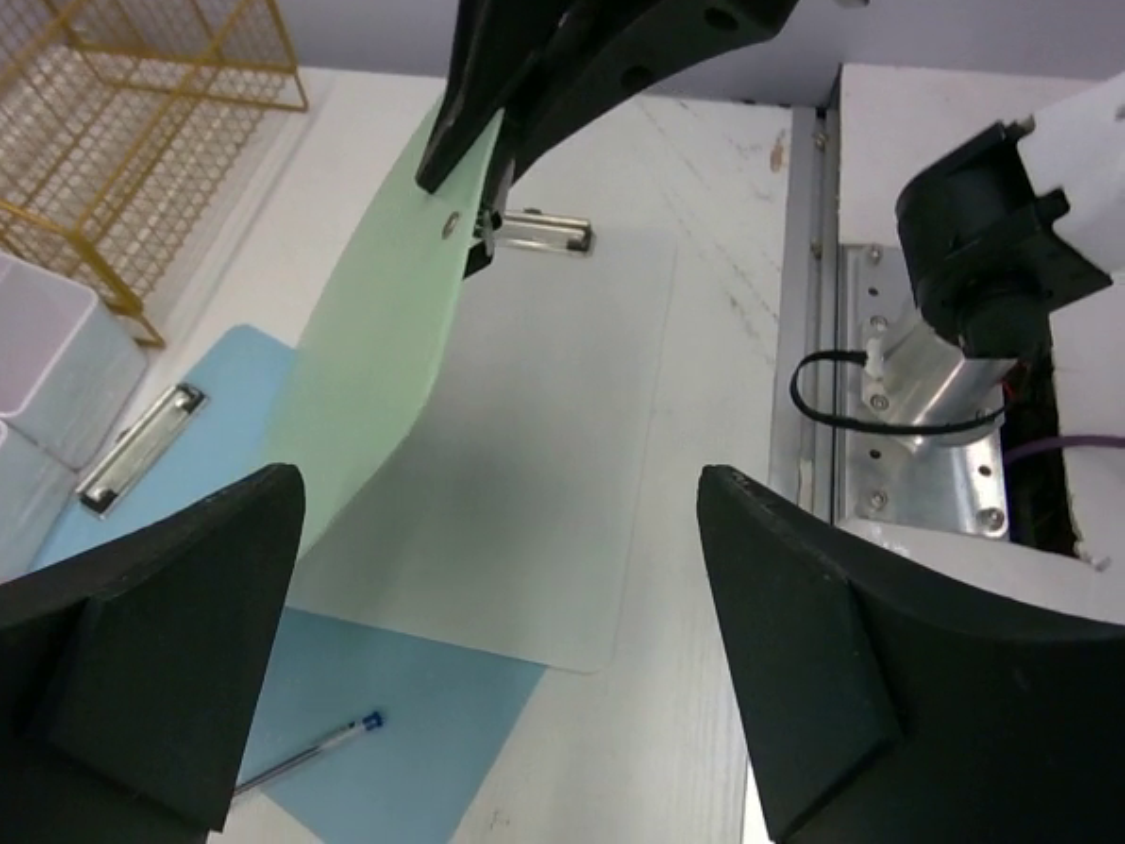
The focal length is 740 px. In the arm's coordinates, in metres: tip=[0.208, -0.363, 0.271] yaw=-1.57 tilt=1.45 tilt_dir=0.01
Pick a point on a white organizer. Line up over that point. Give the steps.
White organizer: at (19, 342)
Going straight down, the gripper lands at: (558, 714)
Gap right in the image: about -0.328 m
Gap up in the image: about 0.206 m
Image right, in the arm's axes = (cos(yaw), sin(yaw)) = (cos(-1.57), sin(-1.57)) = (0.001, -1.000)
Image up, in the arm's axes = (-sin(yaw), cos(yaw)) = (1.000, 0.001)
Move = gap right * image right + gap up * image up = -0.328 * (0.001, -1.000) + 0.206 * (1.000, 0.001) = (0.206, 0.328) m
Target = tip + move = (0.208, -0.363) + (0.206, 0.328) = (0.414, -0.035) m
Length of the move = sqrt(0.206^2 + 0.328^2) = 0.387 m
Lined up already (within 0.02 m)? 0.387 >= 0.02, so no
